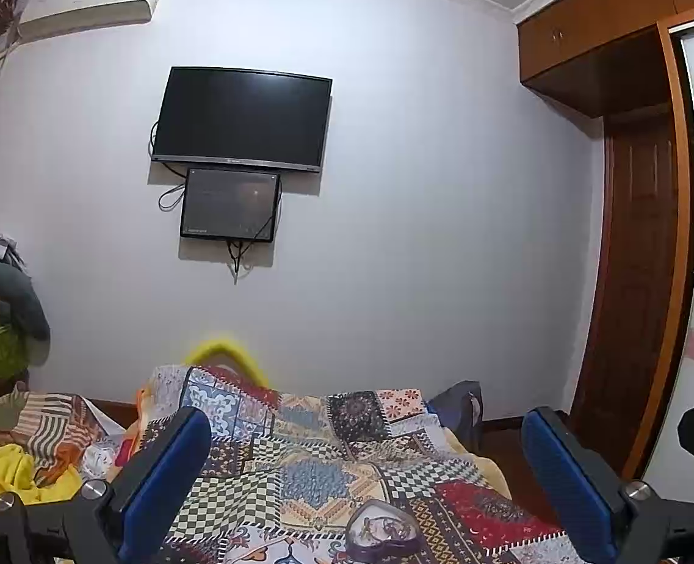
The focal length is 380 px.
**Question:** Is the spot at pixel 416,563 nearer the camera than the spot at pixel 256,172, or is it the reverse? Answer in a sentence.
**Answer:** Of the two, the spot at pixel 416,563 and the spot at pixel 256,172, the one nearest the camera is the spot at pixel 416,563.

**Question:** Now determine: the spot at pixel 329,538 or the spot at pixel 276,460, which is farther from the camera? Answer in a sentence.
**Answer:** Of the spot at pixel 329,538 and the spot at pixel 276,460, the more remote from the camera is the spot at pixel 276,460.

**Question:** How far back from the lens is the spot at pixel 228,557? Answer in a sentence.
**Answer:** The camera sees the spot at pixel 228,557 at a depth of 0.340m.

**Question:** Estimate, in the real 3D scene, the distance from the spot at pixel 228,557 to the spot at pixel 416,563. Answer in a sentence.
**Answer:** Measured point to point, the spot at pixel 228,557 and the spot at pixel 416,563 are 0.239m apart.

**Question:** camera to the spot at pixel 594,240 distance pls
Answer in a sentence.
**Answer:** The spot at pixel 594,240 has a depth from the camera of 1.972m.

**Question:** Depth estimate for the spot at pixel 473,169, please. Answer in a sentence.
**Answer:** Seen from the camera, the spot at pixel 473,169 lies at a depth of 1.766m.

**Question:** The spot at pixel 276,460 to the spot at pixel 473,169, how far? Answer in a sentence.
**Answer:** A string stretched from the spot at pixel 276,460 to the spot at pixel 473,169 would measure 1.631m.

